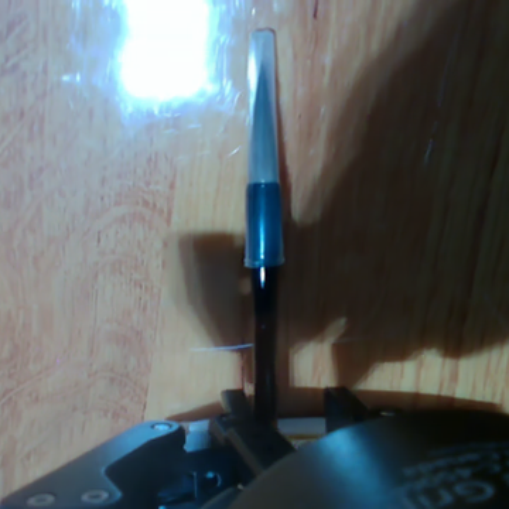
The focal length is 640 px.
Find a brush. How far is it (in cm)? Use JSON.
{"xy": [263, 225], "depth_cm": 19.5}
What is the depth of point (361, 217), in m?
0.214
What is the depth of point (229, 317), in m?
0.234
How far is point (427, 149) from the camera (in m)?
0.202
